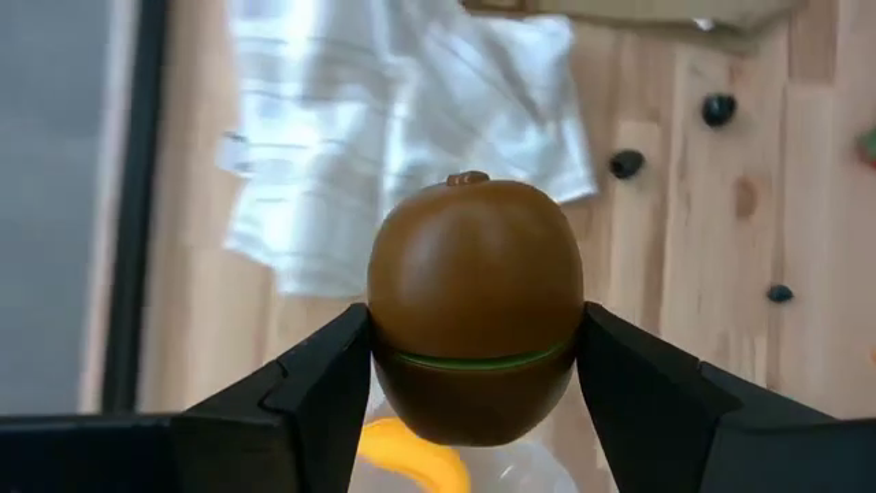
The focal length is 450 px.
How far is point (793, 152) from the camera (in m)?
0.365
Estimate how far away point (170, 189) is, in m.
0.356
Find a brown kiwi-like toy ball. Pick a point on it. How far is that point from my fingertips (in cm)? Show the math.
Where the fingertips would meet: at (481, 328), depth ~ 11.0 cm
Brown kiwi-like toy ball: at (475, 282), depth ~ 8.6 cm
Forward = object depth - fingertip depth = 8.6 - 11.0 = -2.4 cm
Right of the fingertips ~ -0.3 cm
Down from the fingertips ~ -1.3 cm
Distance = sqrt(forward**2 + right**2 + down**2) = sqrt((-2.4)**2 + (-0.3)**2 + (-1.3)**2) = 2.7 cm
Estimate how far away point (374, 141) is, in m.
0.314
